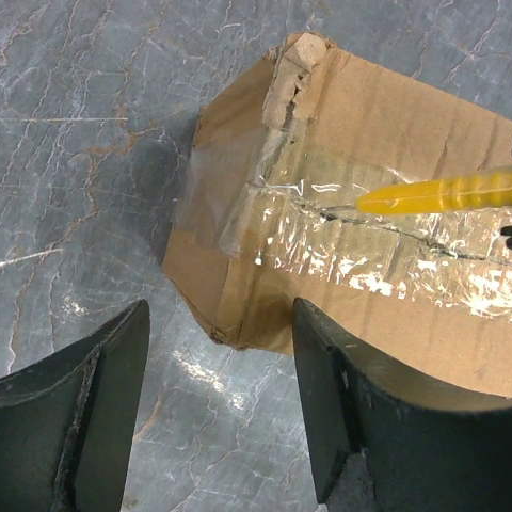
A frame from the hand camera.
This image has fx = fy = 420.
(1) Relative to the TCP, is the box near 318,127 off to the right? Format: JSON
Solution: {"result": true}
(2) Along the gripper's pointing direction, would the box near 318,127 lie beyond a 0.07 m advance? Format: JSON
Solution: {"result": false}
